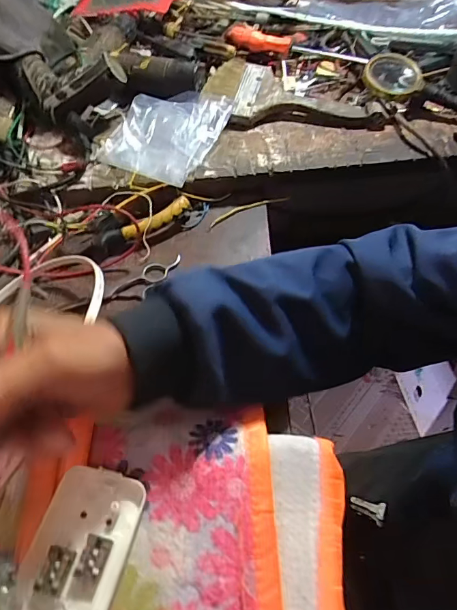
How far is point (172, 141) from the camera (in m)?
0.533
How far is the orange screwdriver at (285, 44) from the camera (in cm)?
64.4
